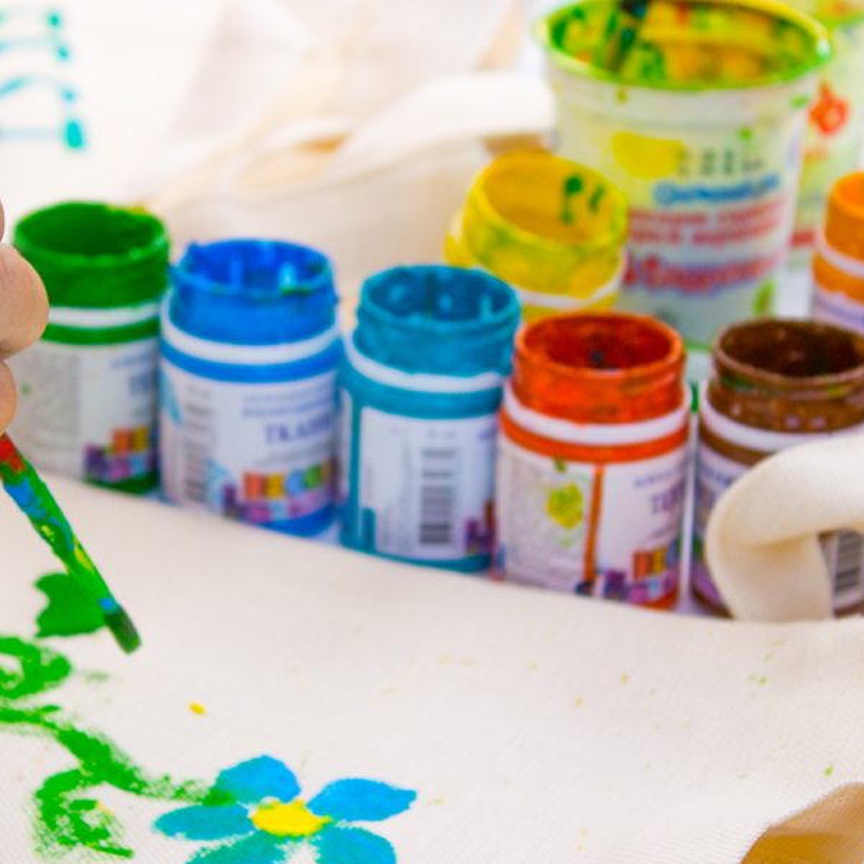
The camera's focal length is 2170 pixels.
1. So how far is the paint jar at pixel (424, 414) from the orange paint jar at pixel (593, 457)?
Roughly 36 mm
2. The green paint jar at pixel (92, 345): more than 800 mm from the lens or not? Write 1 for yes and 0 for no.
0
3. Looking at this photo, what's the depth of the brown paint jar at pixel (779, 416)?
Roughly 407 mm
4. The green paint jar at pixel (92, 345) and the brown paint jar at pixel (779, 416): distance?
Roughly 139 mm
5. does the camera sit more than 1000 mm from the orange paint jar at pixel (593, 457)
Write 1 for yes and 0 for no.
0
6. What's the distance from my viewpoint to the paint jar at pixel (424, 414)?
Roughly 421 mm
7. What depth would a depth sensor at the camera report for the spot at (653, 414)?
Roughly 408 mm
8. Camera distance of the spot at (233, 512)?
Roughly 441 mm
